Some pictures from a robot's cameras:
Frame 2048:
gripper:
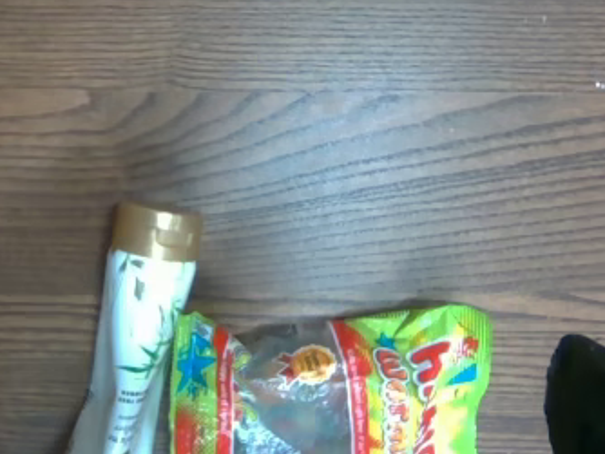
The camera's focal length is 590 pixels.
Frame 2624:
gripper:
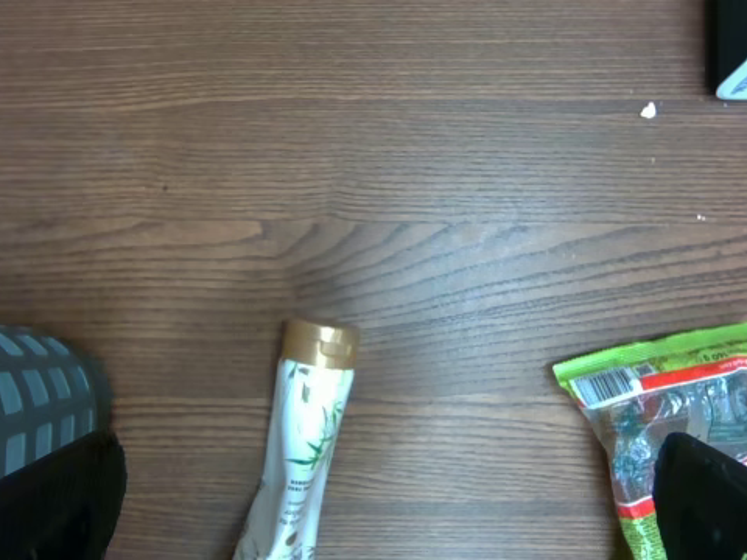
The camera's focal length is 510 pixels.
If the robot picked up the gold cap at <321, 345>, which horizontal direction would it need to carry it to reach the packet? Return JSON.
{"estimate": "right"}
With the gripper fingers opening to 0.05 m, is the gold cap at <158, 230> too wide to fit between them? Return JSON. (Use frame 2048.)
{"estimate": false}
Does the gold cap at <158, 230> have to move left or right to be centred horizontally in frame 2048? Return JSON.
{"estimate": "right"}
